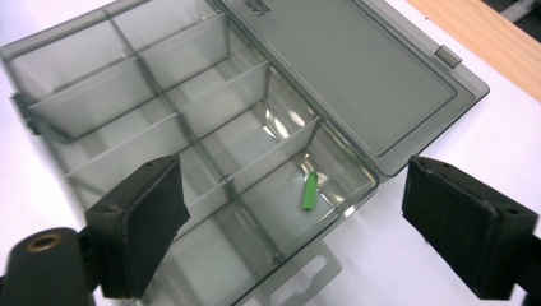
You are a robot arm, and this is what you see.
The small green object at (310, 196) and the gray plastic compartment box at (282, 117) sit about 6.2 centimeters from each other.
